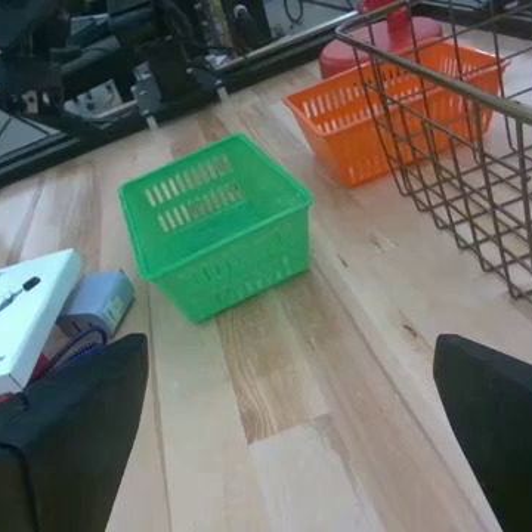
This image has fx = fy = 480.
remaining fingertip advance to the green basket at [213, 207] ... 12.3 in
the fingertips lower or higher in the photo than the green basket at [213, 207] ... Lower
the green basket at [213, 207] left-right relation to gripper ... Left
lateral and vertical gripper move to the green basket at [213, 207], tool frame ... Left: 1.6 in, then down: 1.6 in
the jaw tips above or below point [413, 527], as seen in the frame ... Above
